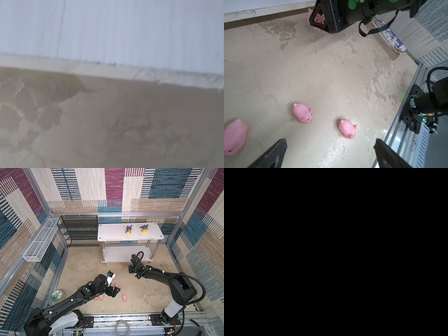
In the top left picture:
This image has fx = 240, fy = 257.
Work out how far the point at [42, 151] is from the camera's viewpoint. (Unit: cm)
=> It's 16.2 cm away.
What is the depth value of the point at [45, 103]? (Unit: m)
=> The camera is 0.173 m from the point at [45, 103].
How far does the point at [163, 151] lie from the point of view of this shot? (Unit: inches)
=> Roughly 7.0 in.
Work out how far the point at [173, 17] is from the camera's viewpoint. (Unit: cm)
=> It's about 13.2 cm away.
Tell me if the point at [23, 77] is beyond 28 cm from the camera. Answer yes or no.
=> no
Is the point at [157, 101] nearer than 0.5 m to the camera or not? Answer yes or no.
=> yes
